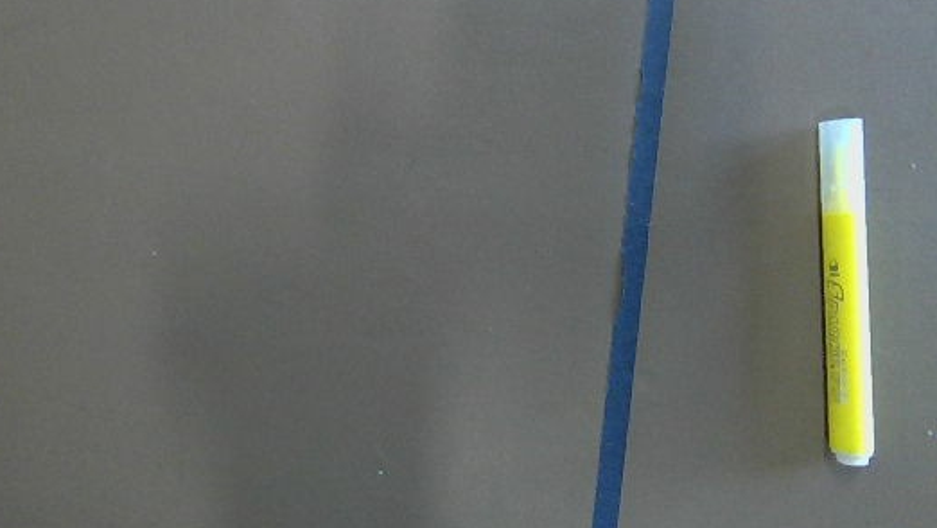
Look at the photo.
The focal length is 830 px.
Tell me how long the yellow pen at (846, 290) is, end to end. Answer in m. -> roughly 0.133 metres
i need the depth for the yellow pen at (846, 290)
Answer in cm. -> roughly 31.6 centimetres
